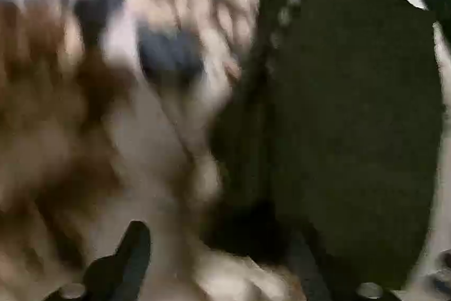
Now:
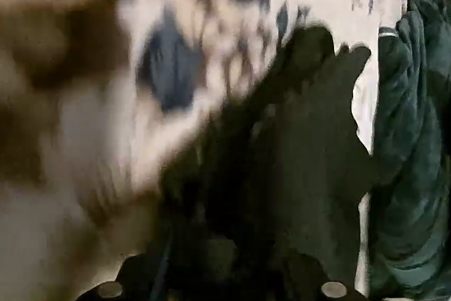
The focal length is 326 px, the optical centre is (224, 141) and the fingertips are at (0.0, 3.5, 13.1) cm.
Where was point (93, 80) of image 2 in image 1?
[119, 106]
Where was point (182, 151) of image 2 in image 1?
[221, 109]
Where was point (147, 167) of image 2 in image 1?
[196, 133]
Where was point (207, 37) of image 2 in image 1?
[183, 16]
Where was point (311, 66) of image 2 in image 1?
out of view
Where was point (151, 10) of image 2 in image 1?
[126, 33]
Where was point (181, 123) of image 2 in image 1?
[204, 88]
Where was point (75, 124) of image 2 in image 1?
[126, 139]
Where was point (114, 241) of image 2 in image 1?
[198, 197]
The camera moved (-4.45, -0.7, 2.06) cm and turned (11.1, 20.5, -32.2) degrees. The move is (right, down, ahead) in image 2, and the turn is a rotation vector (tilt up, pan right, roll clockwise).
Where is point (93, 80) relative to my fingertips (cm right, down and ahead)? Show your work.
Match in image 1: (119, 106)
Lens distortion: significant, but it mostly cancels in the depth
With the camera's turn undone = (119, 106) rotated by (-11.1, -20.5, 32.2) degrees = (3, 71)
Shift in x = 3 - 93 = -90 px
Pixels from centre = 3 - 224 = -221 px
Depth = (focal length * move right - pixels from centre * move ahead) / shift = (326 * (-4.45) - (-221) * 2.06) / (-90) = (-1450.7 - (-455.26)) / (-90) = -995.44 / (-90) = 11.1 cm
Right of the camera ~ -4.8 cm
Down from the camera ~ -2.2 cm
Offset = (right, down, depth) - fingertips = (-4.8, -2.2, 11.1) - (0.0, 3.5, 13.1) = (-4.8, -5.7, -2.0) cm
Between the fingers? no
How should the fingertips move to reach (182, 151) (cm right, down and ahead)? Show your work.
Match in image 1: (221, 109)
Lens distortion: small
With the camera's turn undone = (221, 109) rotated by (-11.1, -20.5, 32.2) degrees = (106, 139)
Shift in x = 106 - 182 = -76 px
Pixels from centre = 106 - 224 = -118 px
Depth = (focal length * move right - pixels from centre * move ahead) / shift = (326 * (-4.45) - (-118) * 2.06) / (-76) = (-1450.7 - (-243.08)) / (-76) = -1207.62 / (-76) = 15.9 cm
Right of the camera = (x - centre x) * depth / focal length = (182 - 224) * 15.9 / 326 = -2.0 cm
Down from the camera = (y - centre y) * depth / focal length = (151 - 141) * 15.9 / 326 = 0.5 cm
Offset = (right, down, depth) - fingertips = (-2.0, 0.5, 15.9) - (0.0, 3.5, 13.1) = (-2.0, -3.0, 2.8) cm
Between the fingers? no
